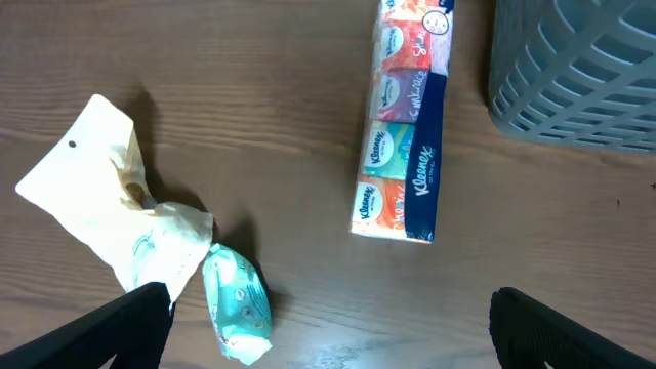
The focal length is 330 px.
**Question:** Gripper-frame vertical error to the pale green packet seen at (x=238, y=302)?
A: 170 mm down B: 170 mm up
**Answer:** A

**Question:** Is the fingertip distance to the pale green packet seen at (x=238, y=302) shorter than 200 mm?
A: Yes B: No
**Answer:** B

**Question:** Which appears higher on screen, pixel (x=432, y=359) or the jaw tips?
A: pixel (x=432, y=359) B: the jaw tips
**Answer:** B

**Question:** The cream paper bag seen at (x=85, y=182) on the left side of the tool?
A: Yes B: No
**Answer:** A

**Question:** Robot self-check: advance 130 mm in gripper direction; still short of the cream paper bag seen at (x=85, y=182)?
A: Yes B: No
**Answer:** A

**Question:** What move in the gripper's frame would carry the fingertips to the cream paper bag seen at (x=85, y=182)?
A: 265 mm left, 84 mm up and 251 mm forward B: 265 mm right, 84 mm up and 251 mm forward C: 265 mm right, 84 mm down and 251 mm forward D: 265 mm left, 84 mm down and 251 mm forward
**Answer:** D

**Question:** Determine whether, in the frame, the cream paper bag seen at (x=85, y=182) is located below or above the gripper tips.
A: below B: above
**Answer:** B

